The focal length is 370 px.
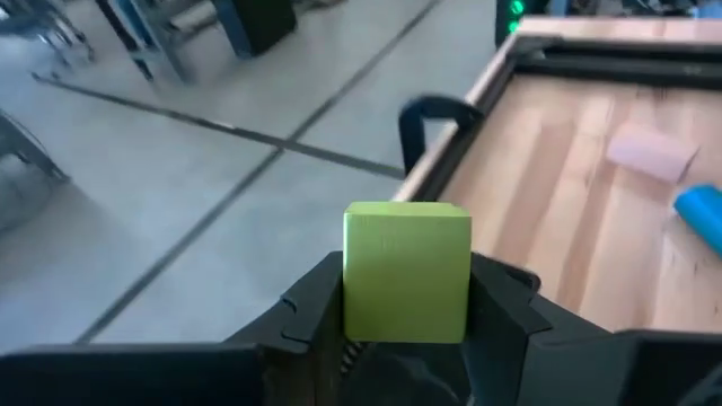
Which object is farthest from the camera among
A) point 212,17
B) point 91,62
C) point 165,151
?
point 91,62

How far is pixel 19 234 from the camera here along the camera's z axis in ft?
6.929

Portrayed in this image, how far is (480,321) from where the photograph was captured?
7.8 centimetres

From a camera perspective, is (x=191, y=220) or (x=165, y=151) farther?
(x=165, y=151)

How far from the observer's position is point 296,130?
2266 millimetres

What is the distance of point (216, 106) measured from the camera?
2727mm

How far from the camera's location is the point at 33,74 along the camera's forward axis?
416.5 centimetres

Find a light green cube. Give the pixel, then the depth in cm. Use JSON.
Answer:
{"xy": [407, 268], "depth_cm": 8.5}

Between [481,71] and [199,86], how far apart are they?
2.277 metres

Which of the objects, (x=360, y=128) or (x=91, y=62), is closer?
(x=360, y=128)

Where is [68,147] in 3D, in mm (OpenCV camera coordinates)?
(-2284, -460, 2795)

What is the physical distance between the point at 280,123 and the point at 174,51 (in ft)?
4.832

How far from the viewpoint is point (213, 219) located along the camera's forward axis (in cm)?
183.5

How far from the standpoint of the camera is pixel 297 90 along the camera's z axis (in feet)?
8.637

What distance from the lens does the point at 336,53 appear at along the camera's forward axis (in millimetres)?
2948

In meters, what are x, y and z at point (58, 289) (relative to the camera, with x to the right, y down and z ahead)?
(-1.456, 0.394, 1.722)

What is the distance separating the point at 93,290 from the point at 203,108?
1.559 meters

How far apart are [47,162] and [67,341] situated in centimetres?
168.6
